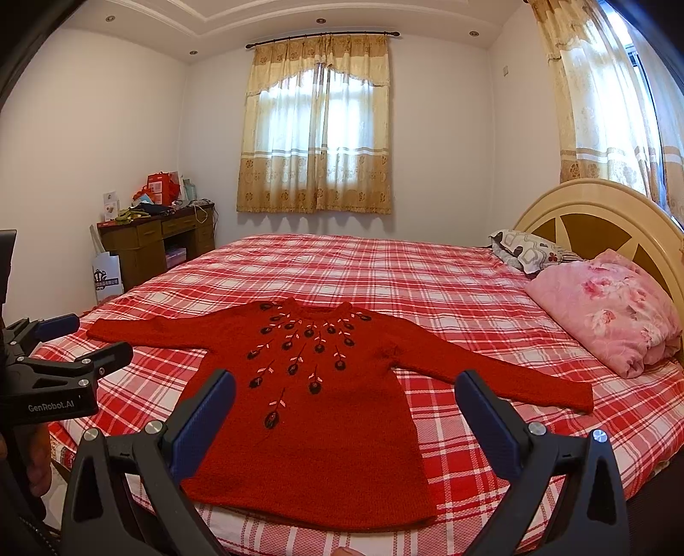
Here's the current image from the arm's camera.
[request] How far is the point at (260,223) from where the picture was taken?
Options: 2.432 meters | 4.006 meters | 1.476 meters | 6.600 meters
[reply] 2.432 meters
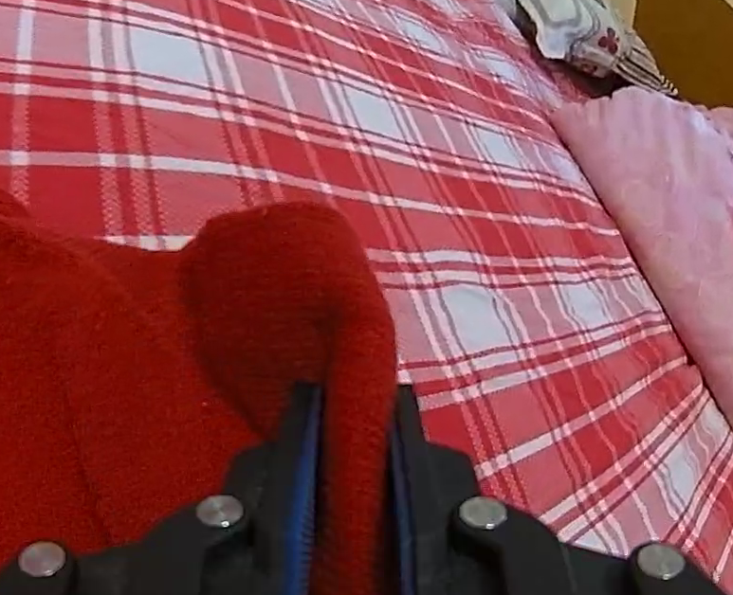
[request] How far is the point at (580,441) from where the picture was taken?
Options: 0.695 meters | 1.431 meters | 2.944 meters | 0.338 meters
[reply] 0.338 meters
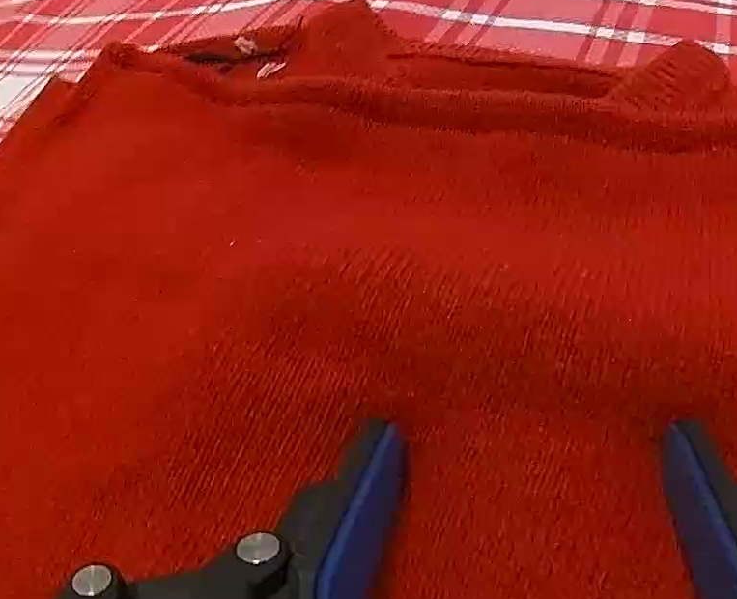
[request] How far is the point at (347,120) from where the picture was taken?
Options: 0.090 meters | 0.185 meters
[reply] 0.185 meters
